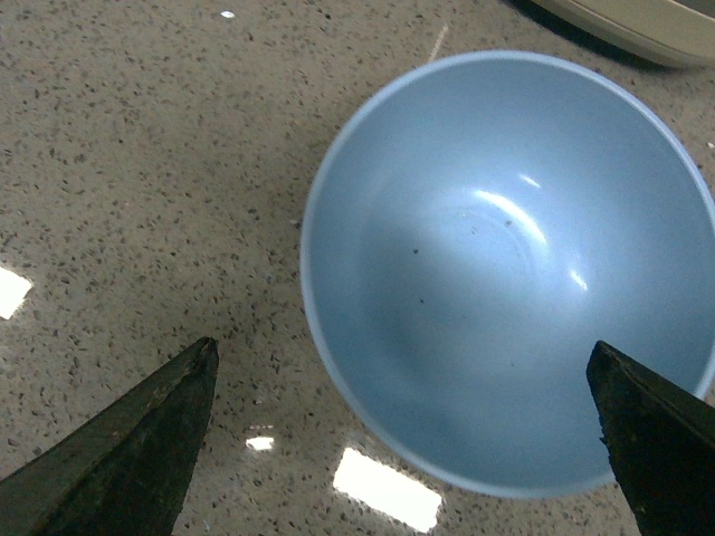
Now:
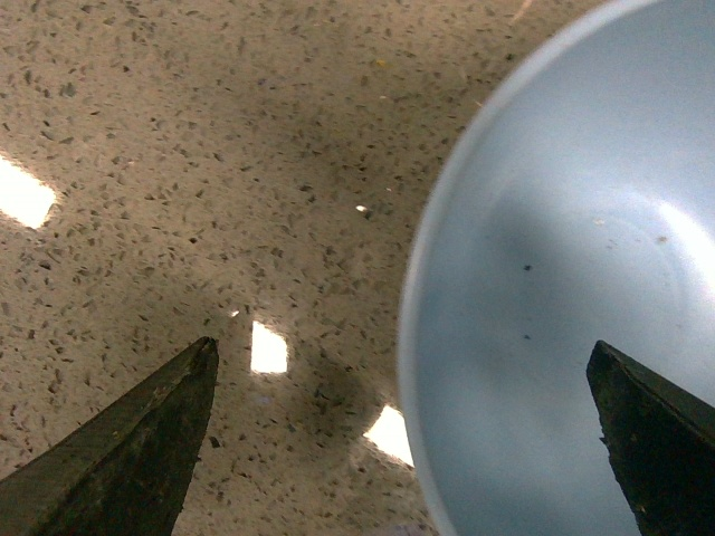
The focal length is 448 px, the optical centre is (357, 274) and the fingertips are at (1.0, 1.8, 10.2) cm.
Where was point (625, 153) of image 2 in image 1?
[468, 165]
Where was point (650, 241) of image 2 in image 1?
[501, 225]
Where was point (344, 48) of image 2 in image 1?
[271, 115]
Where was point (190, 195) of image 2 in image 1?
[169, 223]
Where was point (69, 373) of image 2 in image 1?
[84, 359]
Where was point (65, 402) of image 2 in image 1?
[81, 381]
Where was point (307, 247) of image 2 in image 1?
[256, 251]
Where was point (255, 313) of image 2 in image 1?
[221, 302]
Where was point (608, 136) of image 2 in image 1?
[450, 155]
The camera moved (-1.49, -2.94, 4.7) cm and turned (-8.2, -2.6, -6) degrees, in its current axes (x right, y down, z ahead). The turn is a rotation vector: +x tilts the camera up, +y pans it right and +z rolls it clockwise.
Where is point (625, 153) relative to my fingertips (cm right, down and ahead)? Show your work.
Same point in image 1: (468, 165)
Lens distortion: small
Without the rotation = (468, 165) rotated by (8.2, 2.6, 6) degrees = (510, 107)
Shift in x = 510 - 625 = -115 px
Pixels from centre = 510 - 357 = 153 px
Depth = (focal length * move right - pixels from centre * move ahead) / shift = (448 * (-1.49) - 153 * 4.7) / (-115) = (-667.52 - 719.1) / (-115) = -1386.62 / (-115) = 12.1 cm
Right of the camera = (x - centre x) * depth / focal length = (625 - 357) * 12.1 / 448 = 7.2 cm
Down from the camera = (y - centre y) * depth / focal length = (153 - 274) * 12.1 / 448 = -3.3 cm
Offset = (right, down, depth) - fingertips = (7.2, -3.3, 12.1) - (1.0, 1.8, 10.2) = (6.2, -5.1, 1.9) cm
Between the fingers? no
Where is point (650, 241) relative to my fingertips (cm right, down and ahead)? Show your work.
Same point in image 1: (501, 225)
Lens distortion: small
Without the rotation = (501, 225) rotated by (8.2, 2.6, 6) degrees = (536, 175)
Shift in x = 536 - 650 = -114 px
Pixels from centre = 536 - 357 = 179 px
Depth = (focal length * move right - pixels from centre * move ahead) / shift = (448 * (-1.49) - 179 * 4.7) / (-114) = (-667.52 - 841.3) / (-114) = -1508.82 / (-114) = 13.2 cm
Right of the camera ≈ 8.8 cm
Down from the camera ≈ -1.0 cm
Offset = (right, down, depth) - fingertips = (8.8, -1.0, 13.2) - (1.0, 1.8, 10.2) = (7.8, -2.8, 3.0) cm
Between the fingers? no
